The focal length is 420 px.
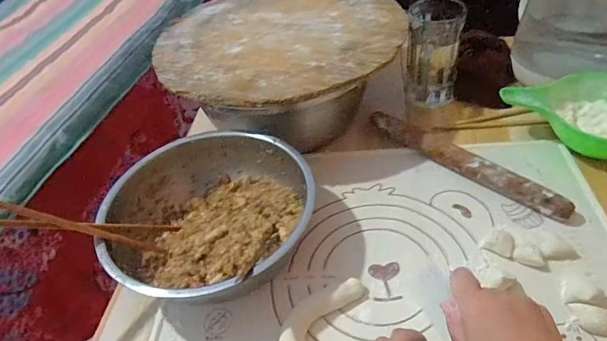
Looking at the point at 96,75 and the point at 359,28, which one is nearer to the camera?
the point at 359,28

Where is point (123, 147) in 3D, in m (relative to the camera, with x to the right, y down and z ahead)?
(-0.414, -0.053, 0.987)

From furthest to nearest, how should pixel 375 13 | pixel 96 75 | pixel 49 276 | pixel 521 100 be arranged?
pixel 96 75 > pixel 49 276 > pixel 375 13 > pixel 521 100

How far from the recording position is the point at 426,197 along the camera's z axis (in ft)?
1.709

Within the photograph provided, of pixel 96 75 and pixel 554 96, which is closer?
pixel 554 96

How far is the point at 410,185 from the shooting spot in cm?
53.7

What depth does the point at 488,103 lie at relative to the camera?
693 millimetres

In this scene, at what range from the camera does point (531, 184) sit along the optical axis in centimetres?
47.5

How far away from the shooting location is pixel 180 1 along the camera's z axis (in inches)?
51.89

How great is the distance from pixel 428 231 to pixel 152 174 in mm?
345

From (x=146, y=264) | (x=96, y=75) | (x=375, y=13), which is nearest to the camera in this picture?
(x=146, y=264)

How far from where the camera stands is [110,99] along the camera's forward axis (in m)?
0.974

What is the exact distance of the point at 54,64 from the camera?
1.014 m

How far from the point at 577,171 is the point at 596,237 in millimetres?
103

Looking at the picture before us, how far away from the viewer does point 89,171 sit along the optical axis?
912mm

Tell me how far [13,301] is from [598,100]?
3.225 ft

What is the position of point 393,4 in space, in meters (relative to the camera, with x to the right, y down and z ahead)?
(0.139, -0.252, 0.646)

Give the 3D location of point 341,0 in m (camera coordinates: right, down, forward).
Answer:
(0.062, -0.268, 0.673)

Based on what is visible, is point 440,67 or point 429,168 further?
point 440,67

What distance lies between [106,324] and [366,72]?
408 millimetres

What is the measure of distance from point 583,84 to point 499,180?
213mm

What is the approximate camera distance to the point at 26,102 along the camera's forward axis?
910mm

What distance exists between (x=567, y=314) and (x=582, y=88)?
337mm
